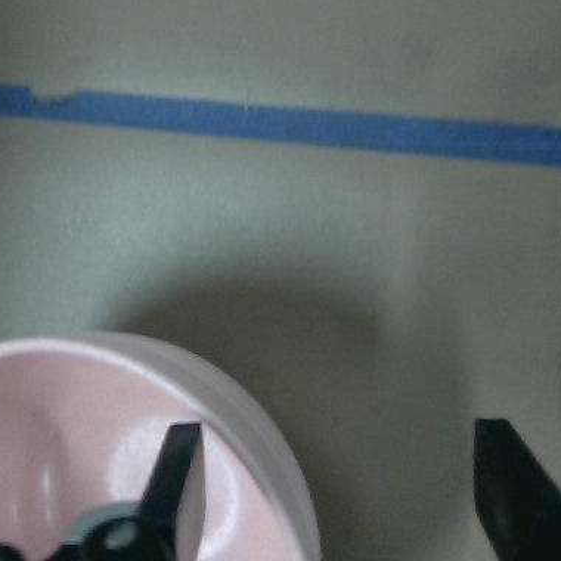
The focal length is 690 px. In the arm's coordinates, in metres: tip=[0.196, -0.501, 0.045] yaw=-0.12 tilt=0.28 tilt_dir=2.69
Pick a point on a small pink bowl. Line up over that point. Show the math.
Small pink bowl: pixel (25, 434)
Where the gripper would land: (363, 407)
Gap right in the picture: about -0.102 m
Gap up in the picture: about -0.010 m
Picture right, in the arm's axes = (cos(yaw), sin(yaw)) = (cos(-0.12), sin(-0.12)) = (0.993, -0.120)
Picture up, in the arm's axes = (-sin(yaw), cos(yaw)) = (0.120, 0.993)
Move = gap right * picture right + gap up * picture up = -0.102 * (0.993, -0.120) + (-0.010) * (0.120, 0.993) = (-0.102, 0.002) m
Goal = tip + move = (0.196, -0.501) + (-0.102, 0.002) = (0.094, -0.499) m
Distance to move = sqrt((-0.102)^2 + 0.002^2) = 0.102 m
Lined up before the move (within 0.02 m)? 0.102 >= 0.02, so no
